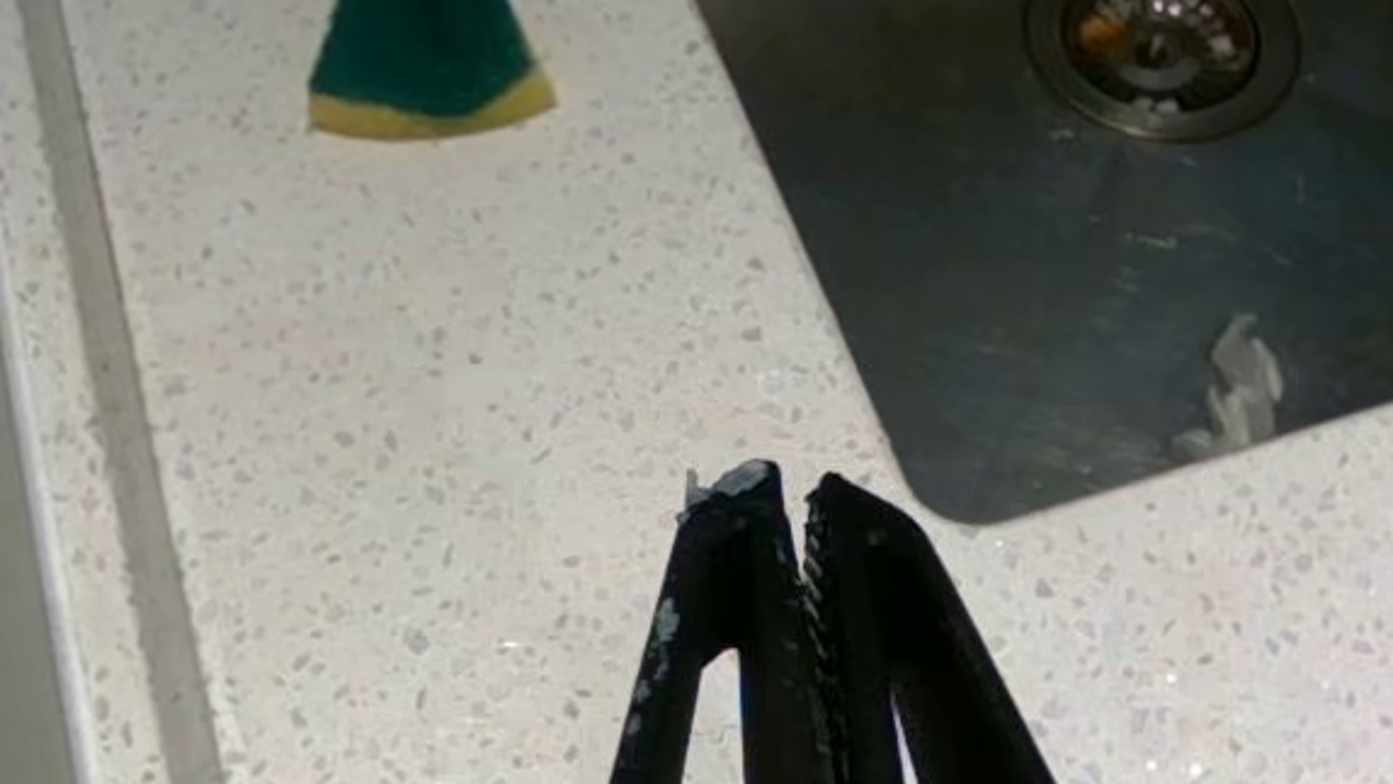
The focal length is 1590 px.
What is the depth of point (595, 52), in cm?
38.8
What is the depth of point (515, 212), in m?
0.37
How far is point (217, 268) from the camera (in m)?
0.36
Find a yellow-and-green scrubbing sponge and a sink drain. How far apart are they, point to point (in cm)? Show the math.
Yellow-and-green scrubbing sponge: pixel (428, 71), depth ~ 38.0 cm
Sink drain: pixel (1161, 23), depth ~ 66.2 cm
Gap across the image ~ 28.9 cm
Depth gap = 66.2 - 38.0 = 28.2 cm
Straight-line distance = sqrt(gap across the image**2 + depth gap**2) = sqrt(28.9**2 + 28.2**2) = 40.4 cm
